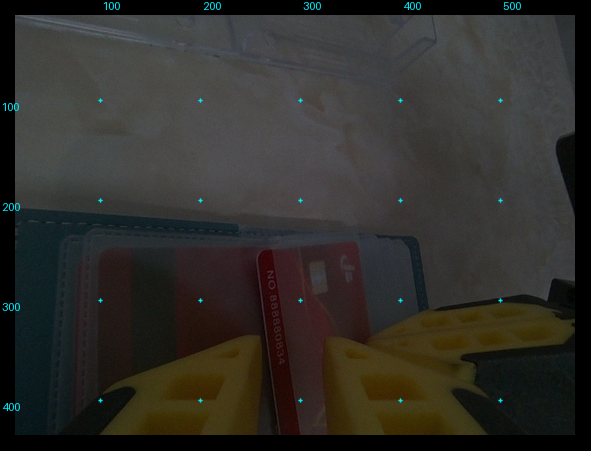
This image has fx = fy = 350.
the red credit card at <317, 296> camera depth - 11 centimeters
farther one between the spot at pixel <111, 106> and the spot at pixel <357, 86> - The spot at pixel <357, 86>
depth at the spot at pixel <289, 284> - 11 centimeters
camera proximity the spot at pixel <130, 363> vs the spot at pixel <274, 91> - The spot at pixel <130, 363>
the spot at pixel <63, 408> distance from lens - 8 centimeters
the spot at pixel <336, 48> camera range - 17 centimeters
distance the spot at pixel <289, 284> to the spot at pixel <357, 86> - 11 centimeters
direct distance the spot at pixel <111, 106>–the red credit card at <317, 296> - 8 centimeters
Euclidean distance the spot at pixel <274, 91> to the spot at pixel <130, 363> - 11 centimeters
